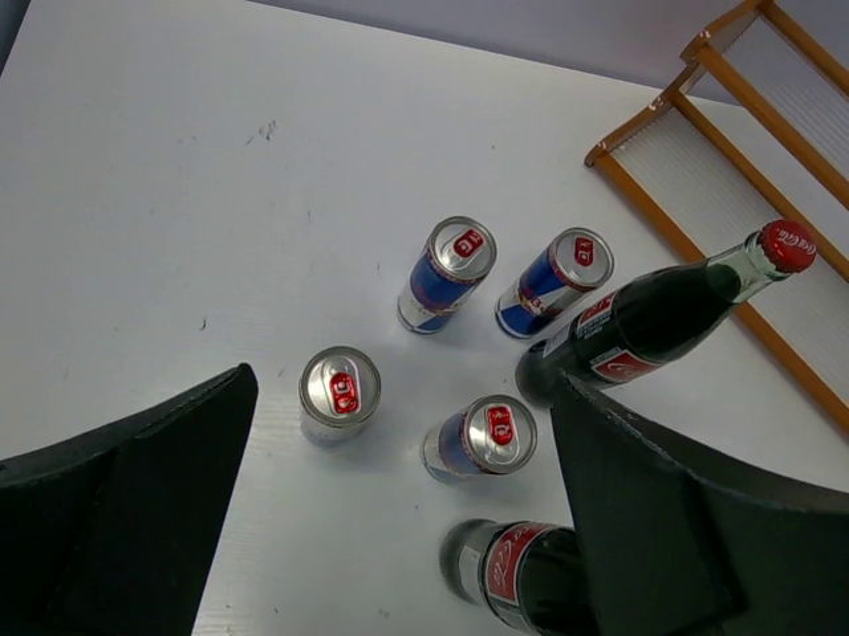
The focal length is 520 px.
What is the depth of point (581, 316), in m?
0.397
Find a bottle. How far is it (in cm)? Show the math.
Pixel: (641, 327)
Opposite edges: (645, 274), (685, 354)
Size in pixels = sqrt((685 - 645)**2 + (354 - 274)**2) = 89 px
Physical size ~ 5.6 cm
Depth = focal length * physical size / size in pixels = 520 * 5.6 / 89 = 32.7 cm
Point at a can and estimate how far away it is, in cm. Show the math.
Pixel: (455, 261)
Opposite edges: (417, 262), (472, 291)
Size in pixels = sqrt((472 - 417)**2 + (291 - 262)**2) = 62 px
Physical size ~ 4.8 cm
Depth = focal length * physical size / size in pixels = 520 * 4.8 / 62 = 40.3 cm
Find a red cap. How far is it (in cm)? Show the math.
Pixel: (785, 241)
Opposite edges: (776, 221), (801, 271)
Size in pixels = sqrt((801 - 776)**2 + (271 - 221)**2) = 56 px
Physical size ~ 2.7 cm
Depth = focal length * physical size / size in pixels = 520 * 2.7 / 56 = 25.1 cm
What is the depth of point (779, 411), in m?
0.551
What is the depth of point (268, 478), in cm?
42.2
